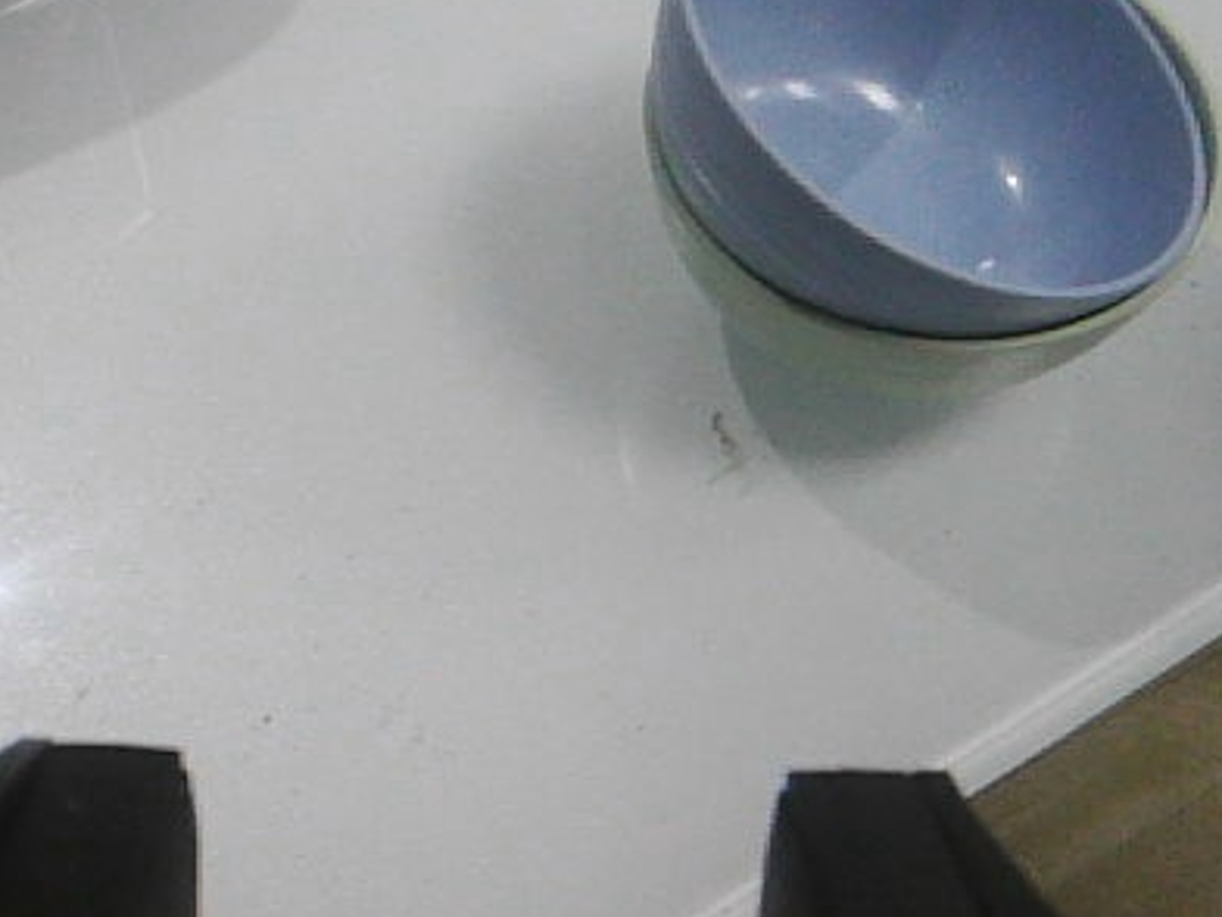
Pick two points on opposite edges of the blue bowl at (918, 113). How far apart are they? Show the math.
True size ≈ 13.1 cm
Opposite edges: (662, 18), (1203, 199)
Size in pixels = √((1203 − 662)² + (199 − 18)²) = 570 px
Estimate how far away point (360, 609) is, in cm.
36.5
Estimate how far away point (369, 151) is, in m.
0.43
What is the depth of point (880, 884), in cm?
9.7
